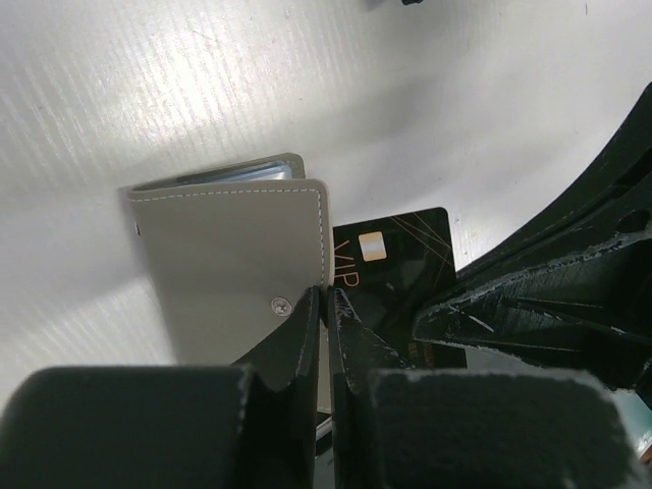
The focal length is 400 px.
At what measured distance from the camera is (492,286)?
0.144 meters

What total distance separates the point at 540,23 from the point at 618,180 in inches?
7.28

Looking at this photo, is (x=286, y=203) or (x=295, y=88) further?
(x=295, y=88)

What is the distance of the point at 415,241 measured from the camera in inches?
6.20

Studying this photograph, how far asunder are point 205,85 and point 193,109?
1.1 cm

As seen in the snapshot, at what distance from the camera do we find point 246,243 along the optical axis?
0.499ft

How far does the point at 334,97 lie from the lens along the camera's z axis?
0.196 metres

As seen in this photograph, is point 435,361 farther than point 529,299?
Yes

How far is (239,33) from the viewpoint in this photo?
0.526ft

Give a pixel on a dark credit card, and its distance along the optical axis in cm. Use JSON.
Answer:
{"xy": [396, 263], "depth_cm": 15.6}

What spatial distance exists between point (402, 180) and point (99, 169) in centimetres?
15.4

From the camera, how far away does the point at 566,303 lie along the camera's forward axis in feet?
0.460

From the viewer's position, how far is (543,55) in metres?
0.266

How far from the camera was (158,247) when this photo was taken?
16.7 centimetres

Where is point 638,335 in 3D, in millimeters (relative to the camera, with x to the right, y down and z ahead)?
(111, 29, 138)

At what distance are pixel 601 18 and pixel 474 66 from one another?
0.133m

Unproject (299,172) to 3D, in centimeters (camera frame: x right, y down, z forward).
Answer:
(-1.2, -3.9, 19.8)

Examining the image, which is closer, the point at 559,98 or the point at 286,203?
the point at 286,203
